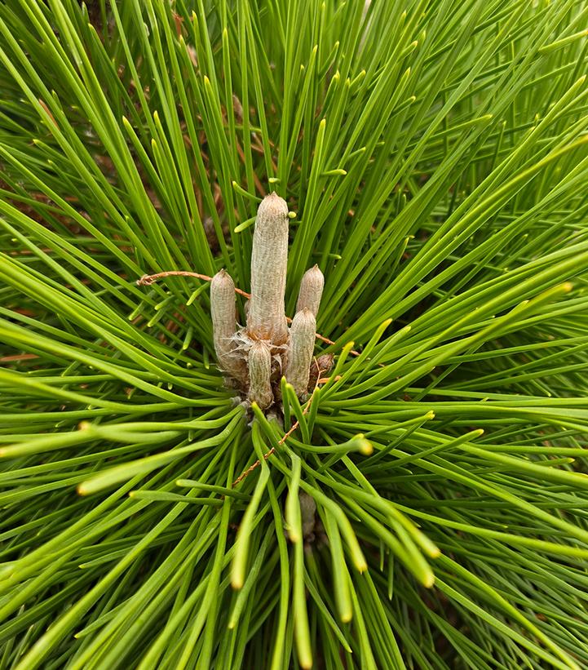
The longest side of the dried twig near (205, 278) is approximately 6.7 cm.
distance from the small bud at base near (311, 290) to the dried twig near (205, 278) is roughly 3.5 cm
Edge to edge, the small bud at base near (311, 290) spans 0.7 cm.
